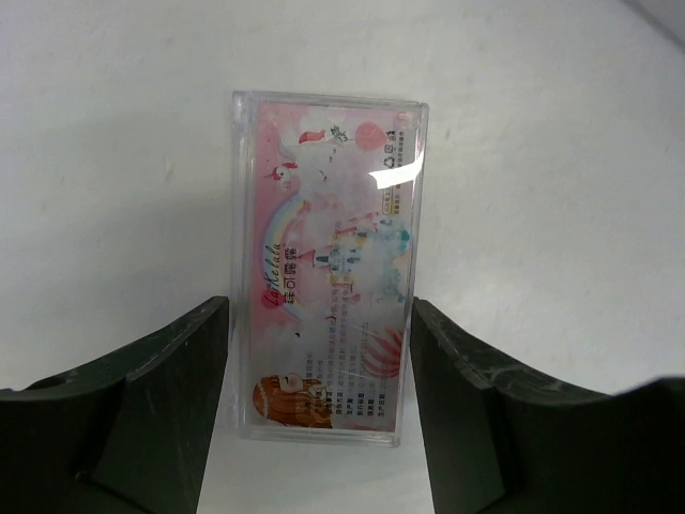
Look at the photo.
Q1. i need the depth for the pink printed card at 326,267
(Unit: cm) Round it.
A1. 14

Q2. Between the white table at 535,160 and the pink printed card at 326,267, how far is it (cm)? Round it.
A2. 8

Q3. So how far away from us is the white table at 535,160 in this picture (cm)? Round it.
A3. 15

Q4. Which of point 596,60 and point 154,482 is at the front, depth-wise?
A4. point 154,482

Q5. How far apart are point 154,482 and point 596,60 in real space, point to point (cm)? Round it.
A5. 18

Q6. How far away does point 304,392 sit from the point where this was shot (cm)? Round it.
A6. 14

Q7. How far from the camera would you say point 304,323 is (cm)? Round it.
A7. 14

